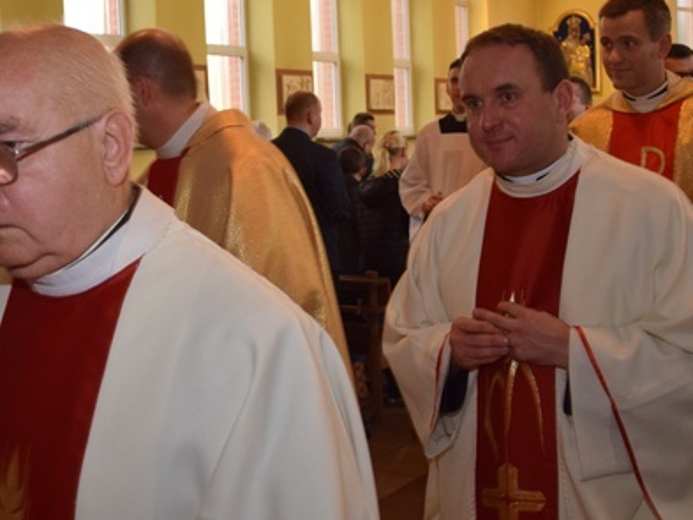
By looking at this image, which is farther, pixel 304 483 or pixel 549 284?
pixel 549 284

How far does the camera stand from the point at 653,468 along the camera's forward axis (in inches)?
100

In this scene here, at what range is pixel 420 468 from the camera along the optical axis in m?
5.48

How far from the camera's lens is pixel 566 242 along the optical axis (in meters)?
2.70

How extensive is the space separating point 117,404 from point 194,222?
170 cm

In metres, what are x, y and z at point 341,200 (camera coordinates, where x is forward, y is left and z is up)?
(6.21, 0.03, 0.35)

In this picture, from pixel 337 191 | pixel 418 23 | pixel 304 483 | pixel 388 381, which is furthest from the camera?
pixel 418 23

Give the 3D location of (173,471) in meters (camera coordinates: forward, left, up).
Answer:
(1.46, 0.24, -0.29)

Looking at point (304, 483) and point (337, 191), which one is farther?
point (337, 191)

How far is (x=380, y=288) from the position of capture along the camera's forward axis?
20.8 ft

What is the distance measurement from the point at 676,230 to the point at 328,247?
12.4 ft

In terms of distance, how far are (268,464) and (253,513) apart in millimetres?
67

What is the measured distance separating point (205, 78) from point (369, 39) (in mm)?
4001

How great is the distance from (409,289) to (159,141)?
3.23 ft

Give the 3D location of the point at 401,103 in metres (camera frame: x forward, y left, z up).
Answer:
(16.73, -0.84, 2.44)

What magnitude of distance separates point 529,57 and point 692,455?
1.01 metres

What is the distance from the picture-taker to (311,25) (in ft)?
46.0

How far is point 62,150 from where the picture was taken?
1491 mm

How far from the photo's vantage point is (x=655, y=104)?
4.13 meters

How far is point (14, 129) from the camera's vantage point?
4.78 ft

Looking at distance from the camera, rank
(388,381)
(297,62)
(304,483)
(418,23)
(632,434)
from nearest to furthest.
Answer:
1. (304,483)
2. (632,434)
3. (388,381)
4. (297,62)
5. (418,23)

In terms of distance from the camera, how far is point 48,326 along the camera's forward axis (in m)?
1.66
